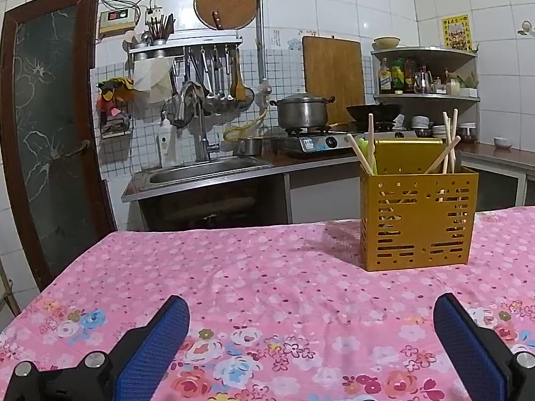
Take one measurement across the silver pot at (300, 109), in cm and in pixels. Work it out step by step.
Physical size ≈ 16.7 cm
Edges: (301, 92), (304, 128)
Apparent size = sqrt((304 - 301)^2 + (128 - 92)^2) = 36 px
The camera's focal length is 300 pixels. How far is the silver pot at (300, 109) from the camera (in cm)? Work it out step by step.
Depth = focal length * physical size / apparent size = 300 * 16.7 / 36 = 139.2 cm
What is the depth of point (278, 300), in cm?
32.9
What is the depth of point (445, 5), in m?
1.641
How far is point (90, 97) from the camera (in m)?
1.115
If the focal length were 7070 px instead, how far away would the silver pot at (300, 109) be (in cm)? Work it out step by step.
Depth = focal length * physical size / apparent size = 7070 * 16.7 / 36 = 3279.7 cm
